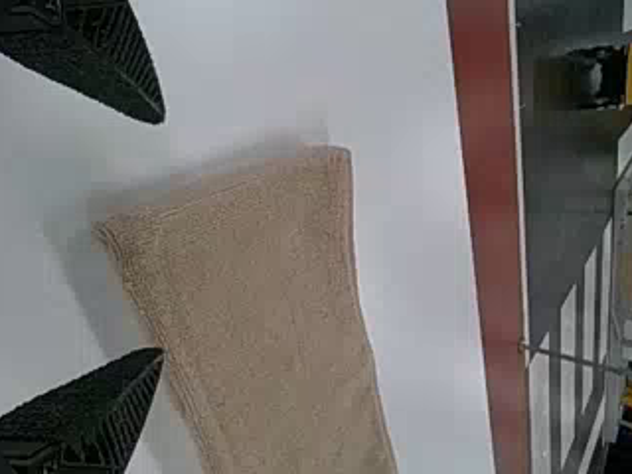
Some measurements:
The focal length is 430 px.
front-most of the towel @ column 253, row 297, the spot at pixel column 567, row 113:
The towel @ column 253, row 297
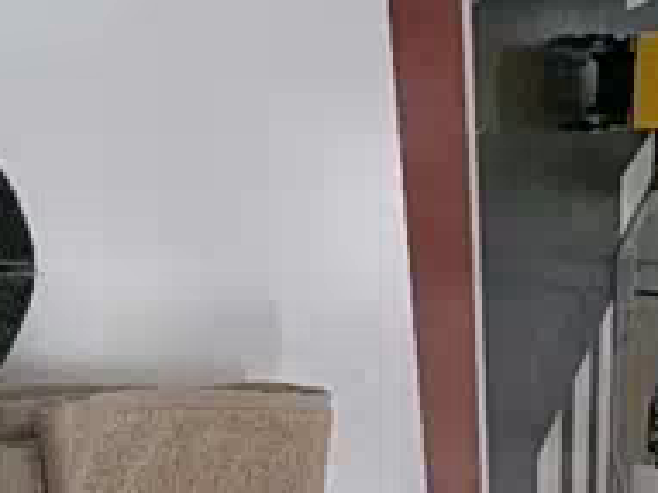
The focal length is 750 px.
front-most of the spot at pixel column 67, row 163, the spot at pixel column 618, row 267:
The spot at pixel column 67, row 163
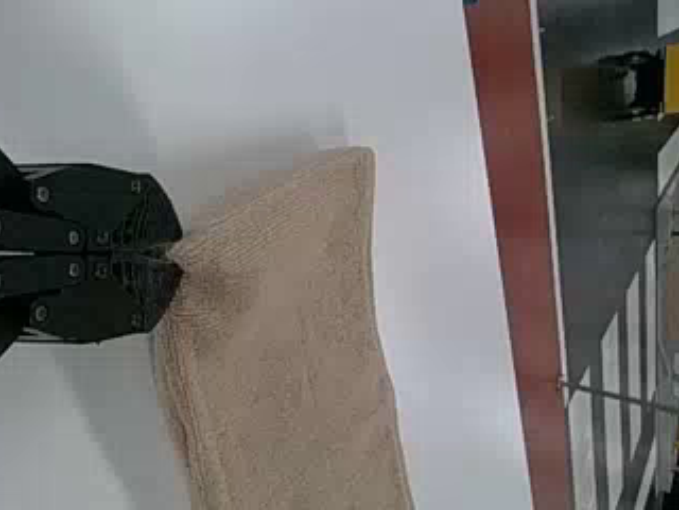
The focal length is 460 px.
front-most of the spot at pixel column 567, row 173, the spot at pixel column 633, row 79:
The spot at pixel column 567, row 173
